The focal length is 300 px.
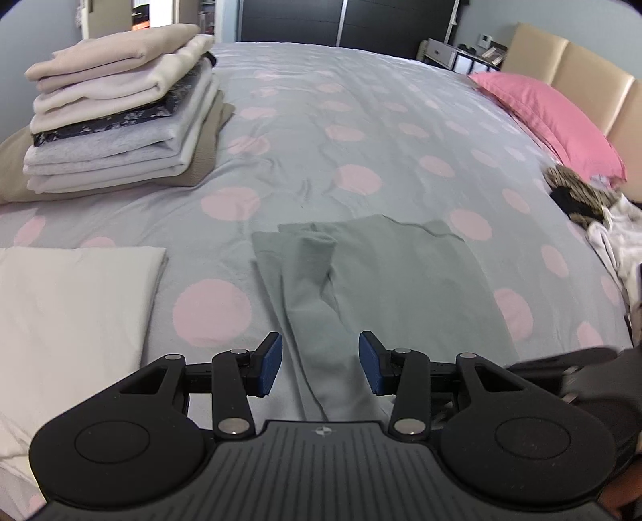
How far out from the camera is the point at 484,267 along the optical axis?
0.340m

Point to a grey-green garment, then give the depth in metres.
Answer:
[373,281], 0.272 metres

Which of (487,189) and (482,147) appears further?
(482,147)

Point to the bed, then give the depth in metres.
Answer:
(360, 120), 0.564 metres

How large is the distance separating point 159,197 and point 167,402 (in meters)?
0.337

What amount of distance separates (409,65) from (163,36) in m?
1.325

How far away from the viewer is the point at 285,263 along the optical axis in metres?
0.267

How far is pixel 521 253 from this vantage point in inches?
14.75

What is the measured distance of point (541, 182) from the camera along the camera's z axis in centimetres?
57.3

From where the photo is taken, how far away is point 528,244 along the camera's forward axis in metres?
0.393

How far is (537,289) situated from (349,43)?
2401mm

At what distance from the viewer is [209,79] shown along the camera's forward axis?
1.363ft

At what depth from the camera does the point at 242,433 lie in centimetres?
5.8

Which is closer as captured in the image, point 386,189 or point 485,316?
point 485,316

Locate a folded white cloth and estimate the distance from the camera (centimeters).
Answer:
(68, 313), 20.1 centimeters

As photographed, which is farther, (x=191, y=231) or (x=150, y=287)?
(x=191, y=231)

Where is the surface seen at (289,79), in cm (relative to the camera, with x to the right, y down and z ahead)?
(-9.5, -52.3, 70.4)

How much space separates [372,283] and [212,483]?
0.240 meters

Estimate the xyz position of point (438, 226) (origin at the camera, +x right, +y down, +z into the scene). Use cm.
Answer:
(13.7, -5.0, 33.6)

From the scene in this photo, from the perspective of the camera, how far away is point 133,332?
0.682ft

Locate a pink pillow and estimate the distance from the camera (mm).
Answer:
[553,120], 756 mm
